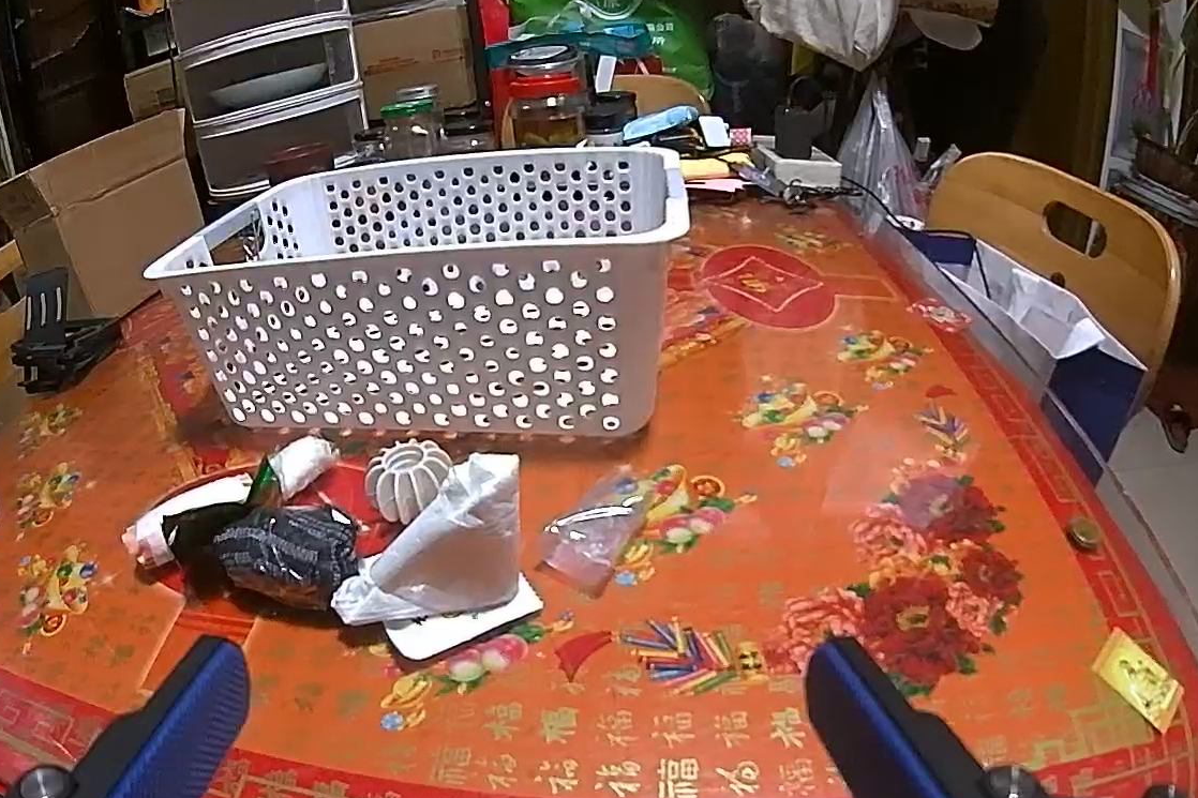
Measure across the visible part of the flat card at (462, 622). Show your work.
Real span ≈ 6.4 cm
Edge pixels: (392, 647), (538, 596)
Span in pixels = √((538 - 392)² + (647 - 596)²) = 155 px
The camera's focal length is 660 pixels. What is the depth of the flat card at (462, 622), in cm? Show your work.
Depth = focal length · real span / span in pixels = 660 · 6.4 / 155 = 27.3 cm
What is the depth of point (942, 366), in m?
0.396
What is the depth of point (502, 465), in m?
0.227
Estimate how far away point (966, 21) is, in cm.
67.7
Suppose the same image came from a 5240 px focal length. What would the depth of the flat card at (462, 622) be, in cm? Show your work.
Depth = focal length · real span / span in pixels = 5240 · 6.4 / 155 = 216.4 cm
